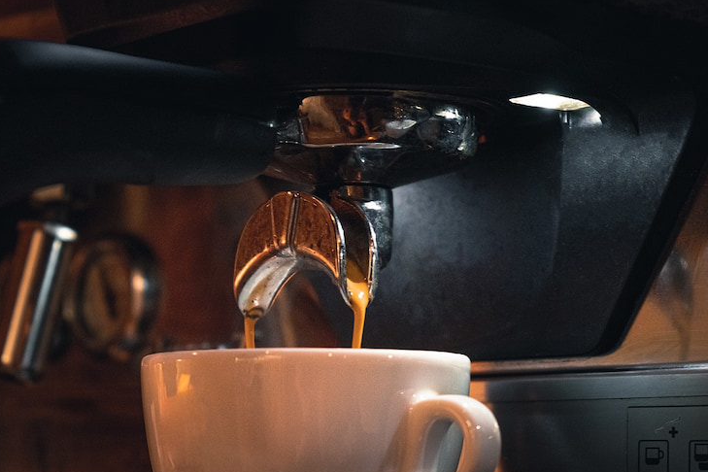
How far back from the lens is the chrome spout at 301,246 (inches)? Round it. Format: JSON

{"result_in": 18}

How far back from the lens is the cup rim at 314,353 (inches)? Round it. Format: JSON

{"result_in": 16}

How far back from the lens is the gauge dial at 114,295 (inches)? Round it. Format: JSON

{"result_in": 26}

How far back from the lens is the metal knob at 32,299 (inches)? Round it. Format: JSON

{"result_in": 26}

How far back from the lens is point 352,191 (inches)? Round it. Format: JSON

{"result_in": 19}

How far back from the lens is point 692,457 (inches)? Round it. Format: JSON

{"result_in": 17}

